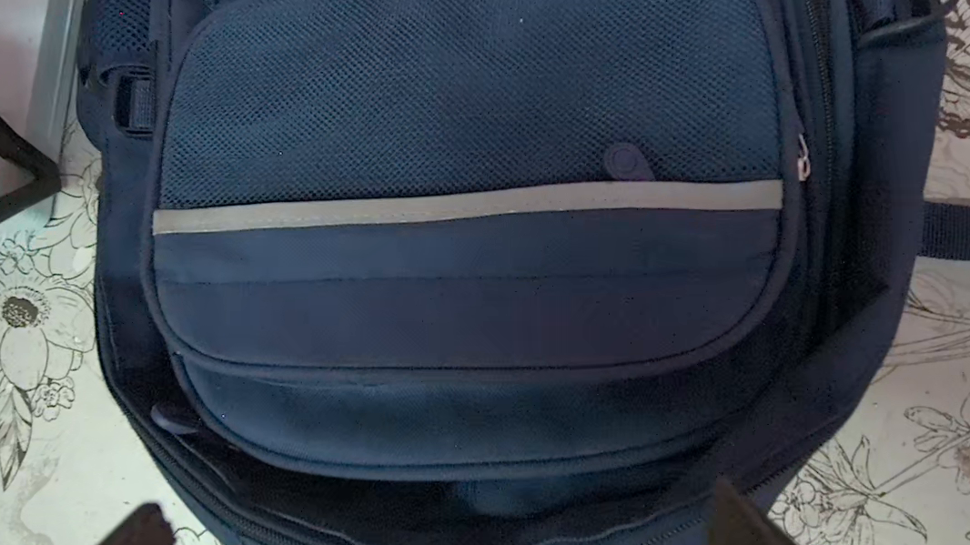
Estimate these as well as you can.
Input: what sideways move puts the gripper in line with the backpack at x=511, y=52? Answer in a sentence.
Output: The side offset from the fingertips to the backpack at x=511, y=52 works out to 2.7 centimetres to the right.
Input: In the picture from the camera on the wrist, what's the up/down difference between the backpack at x=511, y=52 and the gripper's direction line? Answer in a sentence.
Output: In the wrist camera image, the vertical offset of the backpack at x=511, y=52 from the gripper's pointing line is 2.6 centimetres up.
Input: Work out how far the backpack at x=511, y=52 is from the camera's viewpoint. Answer in a sentence.
Output: Relative to the camera, the backpack at x=511, y=52 sits at a depth of 24.1 centimetres.
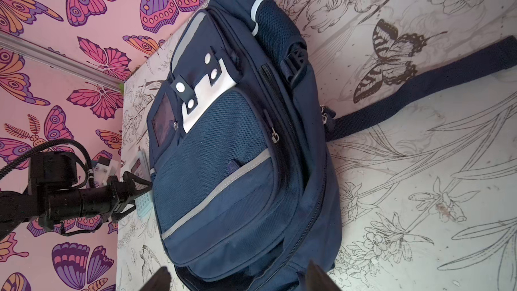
Input: what sideways move puts the gripper in line with the backpack strap at x=457, y=72? Answer in a sentence.
Output: The side offset from the fingertips to the backpack strap at x=457, y=72 works out to 20.5 centimetres to the right.
Input: In the picture from the camera on the wrist, what's the up/down difference between the backpack strap at x=457, y=72 and the gripper's direction line? Answer in a sentence.
Output: In the wrist camera image, the vertical offset of the backpack strap at x=457, y=72 from the gripper's pointing line is 8.2 centimetres up.
Input: Work out how far the backpack strap at x=457, y=72 is from the camera's viewpoint. Answer in a sentence.
Output: Relative to the camera, the backpack strap at x=457, y=72 sits at a depth of 18.1 centimetres.
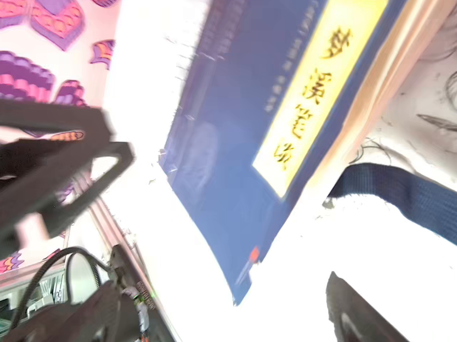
Input: what sideways move puts the gripper in line with the dark blue book at x=319, y=31? Answer in a sentence.
Output: The side offset from the fingertips to the dark blue book at x=319, y=31 works out to 4.7 centimetres to the right.
Input: In the picture from the camera on the wrist, what's the up/down difference between the dark blue book at x=319, y=31 and the gripper's direction line? Answer in a sentence.
Output: In the wrist camera image, the vertical offset of the dark blue book at x=319, y=31 from the gripper's pointing line is 8.8 centimetres up.
Input: Work out how far the dark blue book at x=319, y=31 is from the camera's viewpoint. Answer in a sentence.
Output: Relative to the camera, the dark blue book at x=319, y=31 sits at a depth of 11.9 centimetres.
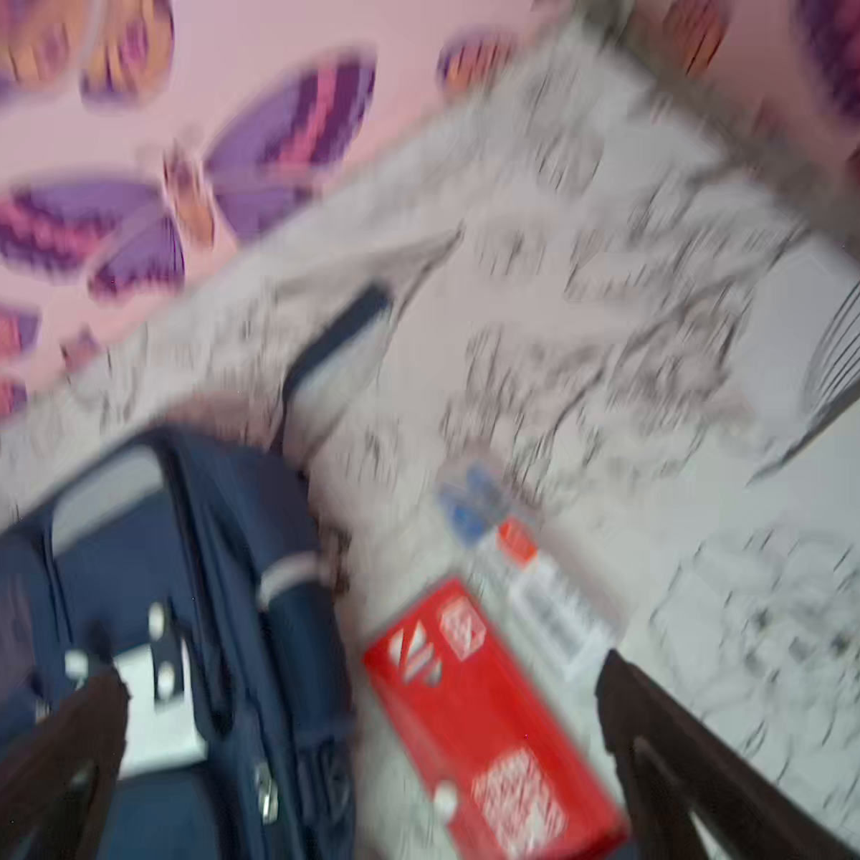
Input: what sideways move puts the gripper in line with the red box at x=520, y=801? Answer in a sentence.
Output: The side offset from the fingertips to the red box at x=520, y=801 works out to 8.0 centimetres to the right.
Input: In the picture from the camera on the wrist, what's the up/down difference between the red box at x=520, y=801 and the gripper's direction line? Answer in a sentence.
Output: In the wrist camera image, the vertical offset of the red box at x=520, y=801 from the gripper's pointing line is 18.4 centimetres down.
Input: Work out how far the red box at x=520, y=801 is from the camera's viewpoint. Answer in a sentence.
Output: Relative to the camera, the red box at x=520, y=801 sits at a depth of 24.6 centimetres.
